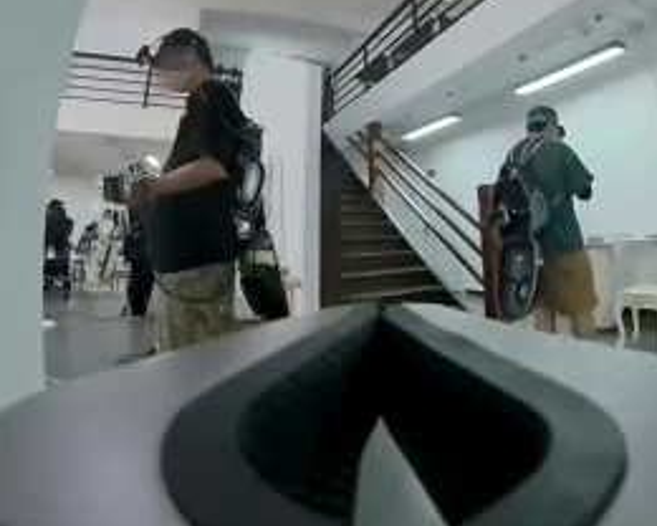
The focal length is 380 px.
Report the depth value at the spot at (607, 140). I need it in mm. Somewhere near 2928 mm.
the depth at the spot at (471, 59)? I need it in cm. Depth: 282.3 cm.
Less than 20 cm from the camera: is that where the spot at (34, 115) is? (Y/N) N
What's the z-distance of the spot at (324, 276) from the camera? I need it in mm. Its depth is about 2434 mm.
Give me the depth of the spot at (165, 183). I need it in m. Roughly 1.277 m.
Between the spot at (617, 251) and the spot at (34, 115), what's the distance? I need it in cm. Approximately 352.4 cm.
